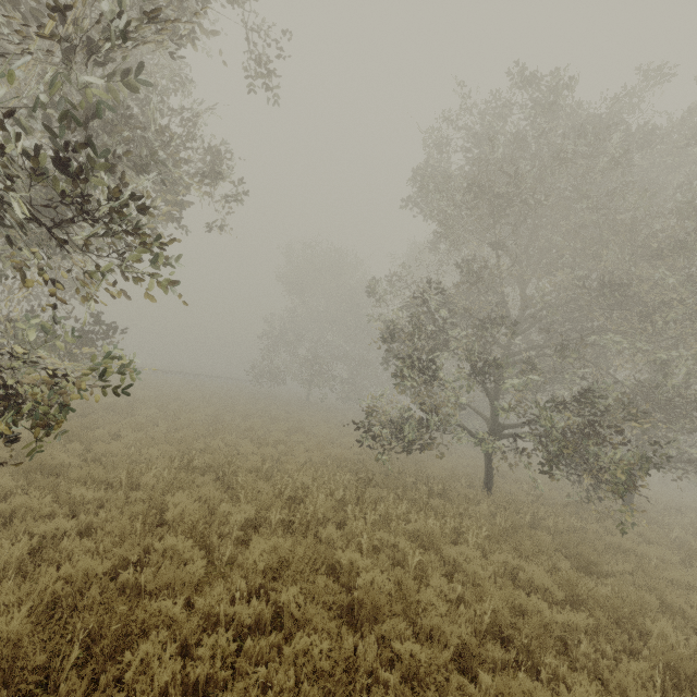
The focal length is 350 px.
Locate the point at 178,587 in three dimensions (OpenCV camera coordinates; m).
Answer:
(-2.18, 3.06, 4.46)

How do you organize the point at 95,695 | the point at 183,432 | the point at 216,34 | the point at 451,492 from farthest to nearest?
the point at 183,432 → the point at 451,492 → the point at 216,34 → the point at 95,695

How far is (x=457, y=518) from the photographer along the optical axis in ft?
29.7

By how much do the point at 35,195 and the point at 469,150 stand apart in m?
12.3

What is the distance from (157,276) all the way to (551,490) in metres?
16.5

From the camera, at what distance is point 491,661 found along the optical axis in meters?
4.70

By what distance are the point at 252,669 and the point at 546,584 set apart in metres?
5.14

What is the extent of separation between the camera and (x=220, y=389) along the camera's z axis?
3259cm

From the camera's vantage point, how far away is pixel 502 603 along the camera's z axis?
5.49 m

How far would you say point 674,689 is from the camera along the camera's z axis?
4.66m

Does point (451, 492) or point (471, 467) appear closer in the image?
point (451, 492)

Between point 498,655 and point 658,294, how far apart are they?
997 centimetres

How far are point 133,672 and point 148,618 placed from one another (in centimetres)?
46

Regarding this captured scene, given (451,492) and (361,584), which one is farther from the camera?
(451,492)

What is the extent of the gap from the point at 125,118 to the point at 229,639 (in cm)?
766

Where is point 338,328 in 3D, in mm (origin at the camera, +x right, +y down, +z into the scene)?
(-1029, -2004, 34656)

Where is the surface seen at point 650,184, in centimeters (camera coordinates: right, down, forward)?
(1018, -552, 1174)

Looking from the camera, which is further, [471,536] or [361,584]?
[471,536]

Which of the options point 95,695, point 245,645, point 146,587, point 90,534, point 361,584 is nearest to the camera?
point 95,695

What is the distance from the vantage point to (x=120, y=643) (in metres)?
3.65

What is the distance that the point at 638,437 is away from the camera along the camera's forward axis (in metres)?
13.6

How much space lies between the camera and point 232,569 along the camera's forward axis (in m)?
5.88
